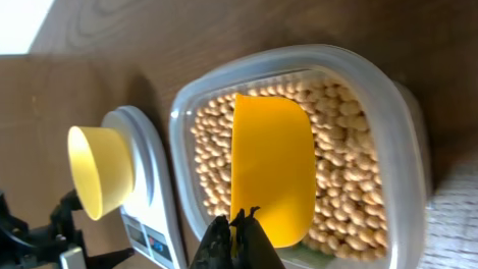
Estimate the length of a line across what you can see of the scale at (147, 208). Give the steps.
Real span ≈ 22.2 cm
Edge pixels: (126, 106), (161, 267)
Span in the image = √((161 − 126)² + (267 − 106)²) = 165 px
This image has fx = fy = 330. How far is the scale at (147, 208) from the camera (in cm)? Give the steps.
Distance from the camera = focal length × real span / span in the image = 330 × 22.2 / 165 = 44.4 cm
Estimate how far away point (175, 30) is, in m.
0.347
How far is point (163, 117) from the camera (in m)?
0.400
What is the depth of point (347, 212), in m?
0.161
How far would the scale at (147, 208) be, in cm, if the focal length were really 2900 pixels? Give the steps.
Distance from the camera = focal length × real span / span in the image = 2900 × 22.2 / 165 = 390.2 cm
